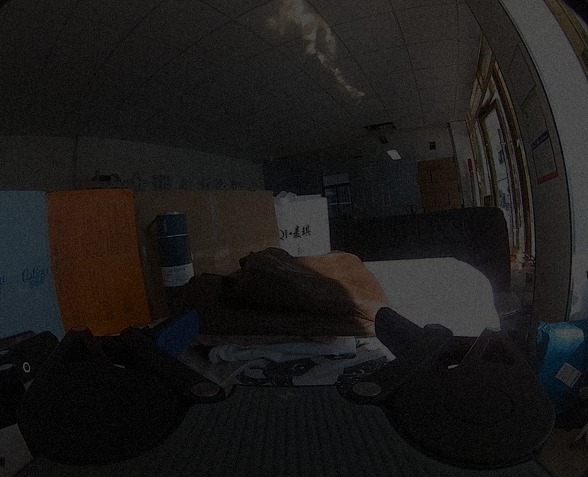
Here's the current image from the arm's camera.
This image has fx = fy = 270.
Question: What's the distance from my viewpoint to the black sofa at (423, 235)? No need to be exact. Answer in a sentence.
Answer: The black sofa at (423, 235) sits 1.6 m from the camera.

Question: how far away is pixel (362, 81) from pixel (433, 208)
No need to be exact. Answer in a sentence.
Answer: The distance from pixel (433, 208) to pixel (362, 81) is 2.0 m.

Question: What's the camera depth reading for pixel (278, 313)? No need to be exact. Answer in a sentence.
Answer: In camera coordinates, pixel (278, 313) has a depth of 0.3 m.

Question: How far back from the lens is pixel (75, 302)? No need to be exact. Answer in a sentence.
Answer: Relative to the camera, pixel (75, 302) sits at a depth of 0.4 m.

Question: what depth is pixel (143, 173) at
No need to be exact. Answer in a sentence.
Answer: Along the camera's viewing axis, pixel (143, 173) is 3.9 m out.

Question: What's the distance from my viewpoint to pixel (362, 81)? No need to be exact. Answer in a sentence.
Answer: The image puts pixel (362, 81) at a depth of 2.8 m.

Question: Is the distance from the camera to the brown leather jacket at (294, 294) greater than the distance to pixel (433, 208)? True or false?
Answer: false

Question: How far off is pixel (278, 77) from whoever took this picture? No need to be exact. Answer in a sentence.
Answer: The depth of pixel (278, 77) is 2.7 m.

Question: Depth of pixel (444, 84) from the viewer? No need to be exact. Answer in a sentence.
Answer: Seen from the camera, pixel (444, 84) lies at a depth of 2.7 m.

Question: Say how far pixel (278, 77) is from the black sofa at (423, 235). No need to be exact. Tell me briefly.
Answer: Straight-line distance, pixel (278, 77) to the black sofa at (423, 235): 2.3 m.

